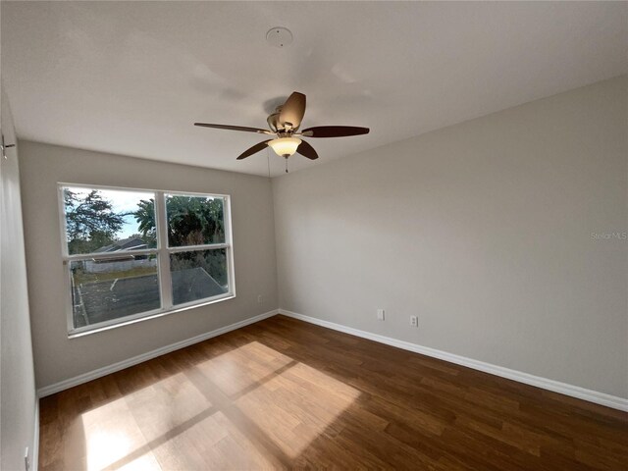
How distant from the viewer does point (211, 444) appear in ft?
5.75

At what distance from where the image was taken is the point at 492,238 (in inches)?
93.9

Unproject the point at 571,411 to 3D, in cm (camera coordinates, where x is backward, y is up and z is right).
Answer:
(-191, -134, 195)

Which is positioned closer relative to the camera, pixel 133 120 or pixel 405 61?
pixel 405 61

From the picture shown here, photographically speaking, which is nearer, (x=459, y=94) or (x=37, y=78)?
(x=37, y=78)

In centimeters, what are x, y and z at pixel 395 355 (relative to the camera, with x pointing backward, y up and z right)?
(-288, -138, 94)

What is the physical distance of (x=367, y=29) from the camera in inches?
50.8

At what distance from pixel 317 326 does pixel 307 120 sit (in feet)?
9.60

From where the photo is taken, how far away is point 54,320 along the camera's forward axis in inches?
96.8

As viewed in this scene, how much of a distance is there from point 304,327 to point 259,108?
10.0ft

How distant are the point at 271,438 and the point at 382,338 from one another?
1.86 meters

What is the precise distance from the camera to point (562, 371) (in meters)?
2.10

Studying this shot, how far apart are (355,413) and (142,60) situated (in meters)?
2.78

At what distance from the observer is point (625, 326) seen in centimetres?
186

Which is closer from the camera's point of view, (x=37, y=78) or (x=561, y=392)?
(x=37, y=78)

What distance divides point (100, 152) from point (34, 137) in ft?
1.68

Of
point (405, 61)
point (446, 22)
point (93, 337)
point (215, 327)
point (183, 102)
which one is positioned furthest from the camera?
point (215, 327)

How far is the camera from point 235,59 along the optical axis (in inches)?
56.9

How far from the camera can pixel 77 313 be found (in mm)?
2643

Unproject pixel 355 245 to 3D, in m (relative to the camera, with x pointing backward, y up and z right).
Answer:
(-3.43, -0.14, 0.57)

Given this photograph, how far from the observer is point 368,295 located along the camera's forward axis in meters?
3.33

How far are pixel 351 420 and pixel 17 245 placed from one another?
2.71 meters

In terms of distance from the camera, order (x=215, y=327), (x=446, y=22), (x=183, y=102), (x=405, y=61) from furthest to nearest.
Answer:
(x=215, y=327), (x=183, y=102), (x=405, y=61), (x=446, y=22)
